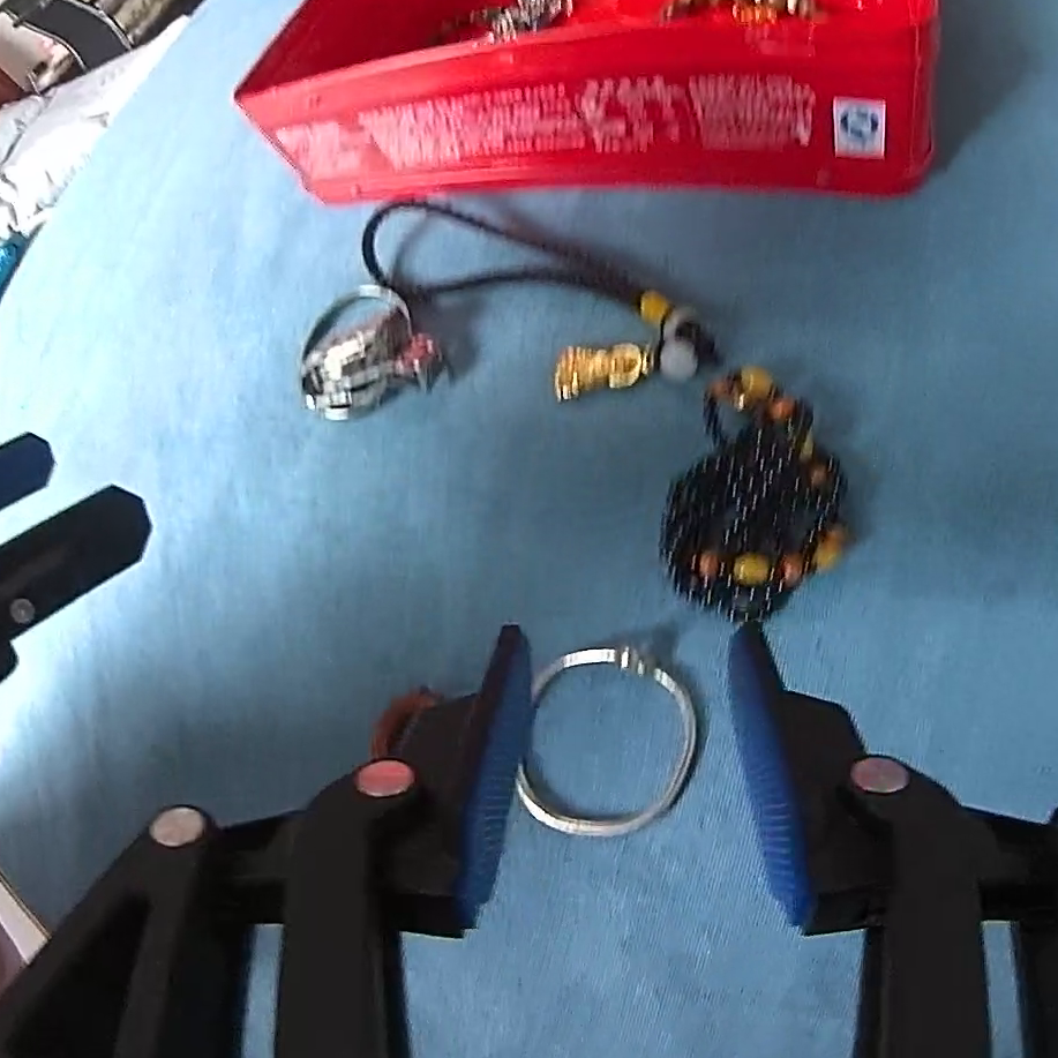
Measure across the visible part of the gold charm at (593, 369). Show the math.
Real span ≈ 2.8 cm
Opposite edges: (554, 375), (650, 362)
Span in pixels = sqrt((650 - 554)^2 + (375 - 362)^2) = 97 px
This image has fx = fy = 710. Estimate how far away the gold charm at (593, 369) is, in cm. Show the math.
Depth = focal length * real span / span in pixels = 710 * 2.8 / 97 = 20.5 cm
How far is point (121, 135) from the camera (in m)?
0.396
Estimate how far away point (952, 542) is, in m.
0.160
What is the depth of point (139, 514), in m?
0.130
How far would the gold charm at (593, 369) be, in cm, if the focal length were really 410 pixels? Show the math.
Depth = focal length * real span / span in pixels = 410 * 2.8 / 97 = 11.8 cm
